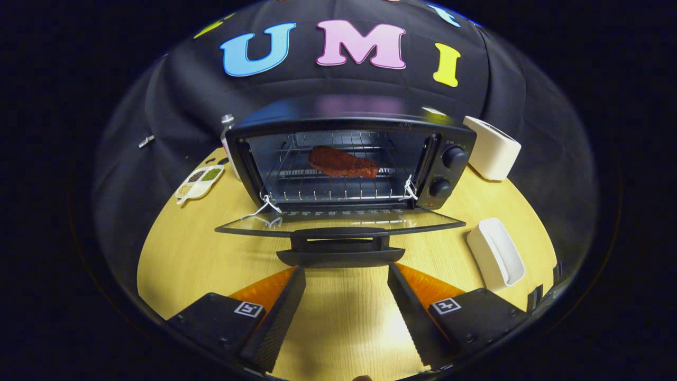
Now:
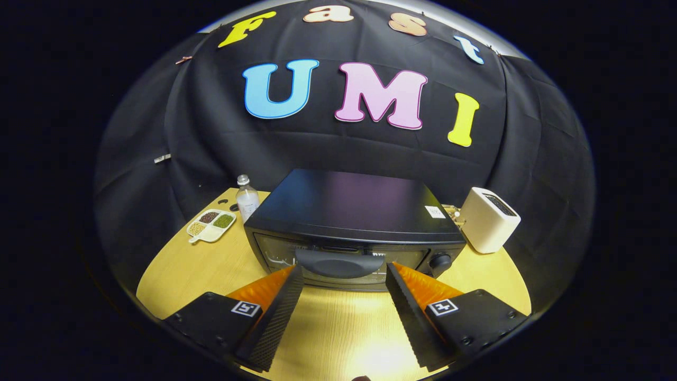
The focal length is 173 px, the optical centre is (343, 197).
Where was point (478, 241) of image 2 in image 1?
[482, 165]
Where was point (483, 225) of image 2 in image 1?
[484, 150]
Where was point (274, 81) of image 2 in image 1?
[252, 45]
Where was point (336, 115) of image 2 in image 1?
[317, 61]
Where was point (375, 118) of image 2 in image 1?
[358, 61]
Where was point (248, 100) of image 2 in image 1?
[227, 65]
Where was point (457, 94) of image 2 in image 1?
[437, 44]
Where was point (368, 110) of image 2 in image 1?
[350, 54]
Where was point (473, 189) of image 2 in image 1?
[466, 117]
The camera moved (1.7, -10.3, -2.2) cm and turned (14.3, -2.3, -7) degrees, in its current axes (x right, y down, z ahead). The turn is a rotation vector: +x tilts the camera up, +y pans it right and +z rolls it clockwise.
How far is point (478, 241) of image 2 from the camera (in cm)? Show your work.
Match in image 1: (482, 165)
Lens distortion: too large to triangulate
Depth ≈ 37.2 cm
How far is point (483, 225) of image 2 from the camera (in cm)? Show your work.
Match in image 1: (484, 150)
Lens distortion: too large to triangulate
Depth ≈ 36.1 cm
